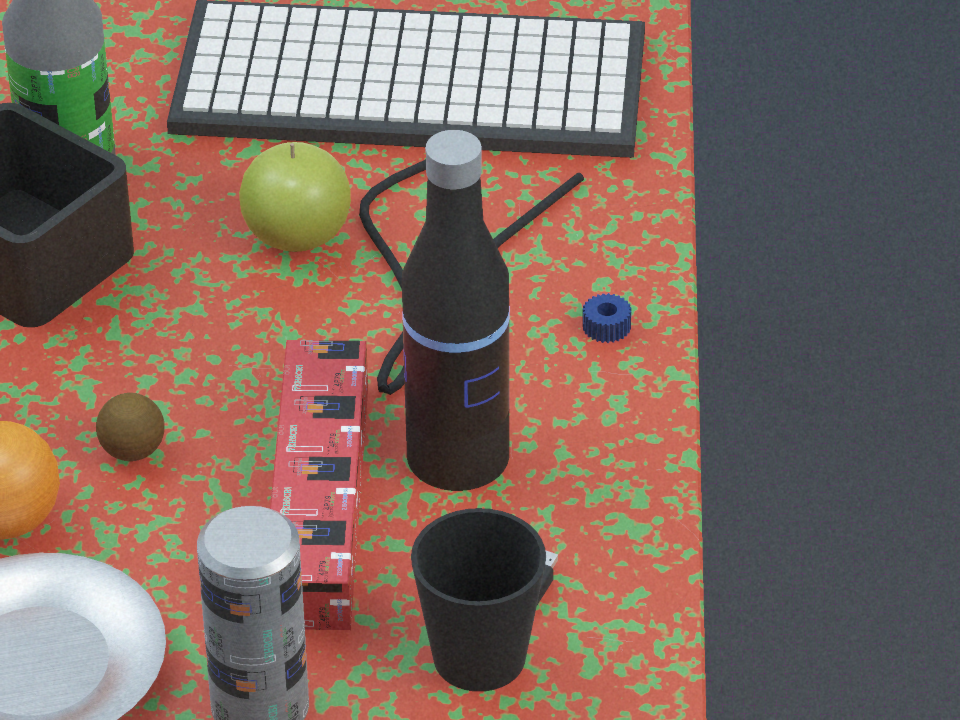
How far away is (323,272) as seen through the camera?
216.5cm

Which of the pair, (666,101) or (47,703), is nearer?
(47,703)

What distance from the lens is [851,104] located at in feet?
11.378

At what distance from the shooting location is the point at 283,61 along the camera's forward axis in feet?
7.524

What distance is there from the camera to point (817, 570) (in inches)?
118.09

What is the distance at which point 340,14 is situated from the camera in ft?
7.645

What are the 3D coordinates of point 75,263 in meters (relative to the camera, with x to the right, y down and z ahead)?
(-0.246, -0.059, 2.129)

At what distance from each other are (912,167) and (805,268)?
0.186 metres

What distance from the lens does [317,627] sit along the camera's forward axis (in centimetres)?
194.2

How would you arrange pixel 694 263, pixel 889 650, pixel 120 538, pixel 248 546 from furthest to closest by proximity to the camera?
pixel 889 650 > pixel 694 263 > pixel 120 538 > pixel 248 546

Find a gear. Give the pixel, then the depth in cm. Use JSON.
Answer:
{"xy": [606, 318], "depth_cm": 211.1}

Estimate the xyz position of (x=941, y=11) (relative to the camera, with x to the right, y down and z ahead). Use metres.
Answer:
(0.471, -0.356, 3.579)

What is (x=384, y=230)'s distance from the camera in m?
2.194

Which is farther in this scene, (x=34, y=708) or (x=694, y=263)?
(x=694, y=263)

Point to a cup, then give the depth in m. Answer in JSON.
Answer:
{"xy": [478, 594], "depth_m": 1.931}

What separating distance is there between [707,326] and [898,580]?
0.356m

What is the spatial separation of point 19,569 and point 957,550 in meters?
1.249

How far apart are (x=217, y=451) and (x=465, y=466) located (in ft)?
0.493

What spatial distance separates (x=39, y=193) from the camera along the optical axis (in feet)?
7.249
